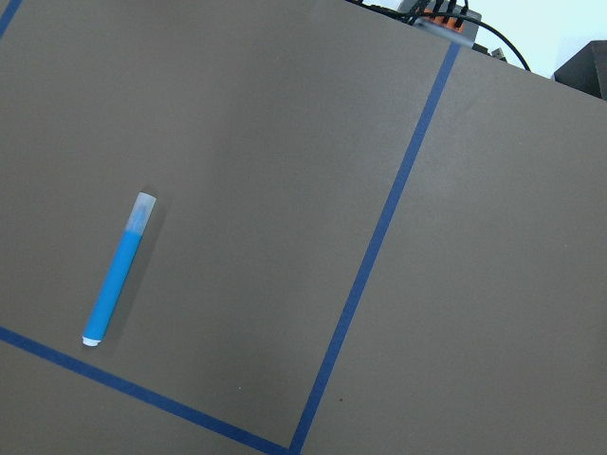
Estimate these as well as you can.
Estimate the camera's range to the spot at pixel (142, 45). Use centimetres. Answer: Roughly 41.0 cm.
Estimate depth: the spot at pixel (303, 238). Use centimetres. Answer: The spot at pixel (303, 238) sits about 38.7 cm away.
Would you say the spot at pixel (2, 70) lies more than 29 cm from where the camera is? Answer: Yep
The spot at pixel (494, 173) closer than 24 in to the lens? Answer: Yep
